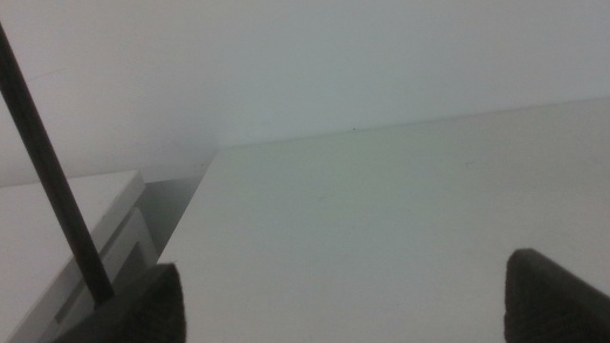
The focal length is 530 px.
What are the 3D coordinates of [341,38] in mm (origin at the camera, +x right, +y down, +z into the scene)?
(41, -151, 596)

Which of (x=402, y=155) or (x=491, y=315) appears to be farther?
(x=402, y=155)

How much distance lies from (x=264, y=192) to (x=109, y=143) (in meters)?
0.249

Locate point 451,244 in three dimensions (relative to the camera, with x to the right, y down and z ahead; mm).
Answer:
(116, 57, 414)

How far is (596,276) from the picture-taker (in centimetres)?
34.9

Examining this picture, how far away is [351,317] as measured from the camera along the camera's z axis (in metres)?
0.364

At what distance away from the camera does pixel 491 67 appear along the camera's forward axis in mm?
594

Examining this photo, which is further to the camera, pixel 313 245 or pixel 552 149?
pixel 552 149

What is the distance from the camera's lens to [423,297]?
36.6 cm

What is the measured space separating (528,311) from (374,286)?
28.9cm

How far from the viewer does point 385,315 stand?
0.358 metres

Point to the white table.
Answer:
(427, 205)

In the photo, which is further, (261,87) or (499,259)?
(261,87)

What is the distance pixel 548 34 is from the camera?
57.1 centimetres

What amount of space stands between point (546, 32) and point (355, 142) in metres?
0.245

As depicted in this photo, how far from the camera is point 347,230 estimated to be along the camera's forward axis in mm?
461

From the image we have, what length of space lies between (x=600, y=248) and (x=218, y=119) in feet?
1.460

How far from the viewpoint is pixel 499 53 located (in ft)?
1.921
